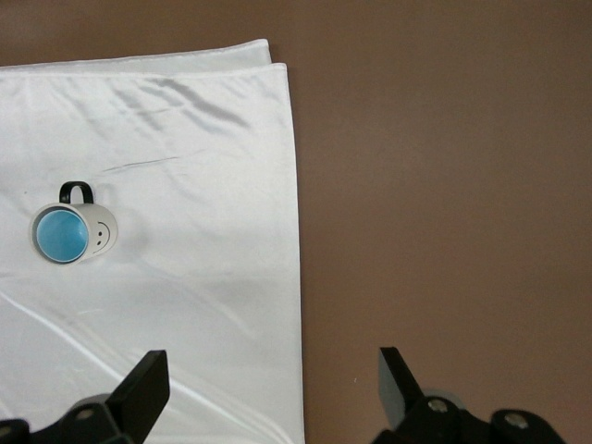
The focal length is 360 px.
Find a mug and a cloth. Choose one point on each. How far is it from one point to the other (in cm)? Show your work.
Mug: at (68, 233), depth ~ 53.8 cm
Cloth: at (179, 139), depth ~ 58.1 cm
Difference in the image plane ~ 21.7 cm
Depth difference = 58.1 - 53.8 = 4.3 cm
Straight-line distance = sqrt(difference in the image plane**2 + depth difference**2) = sqrt(21.7**2 + 4.3**2) = 22.1 cm
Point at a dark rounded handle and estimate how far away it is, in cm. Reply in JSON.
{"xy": [67, 189], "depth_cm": 53.0}
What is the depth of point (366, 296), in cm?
59.8
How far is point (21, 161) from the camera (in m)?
0.594
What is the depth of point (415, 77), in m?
0.558
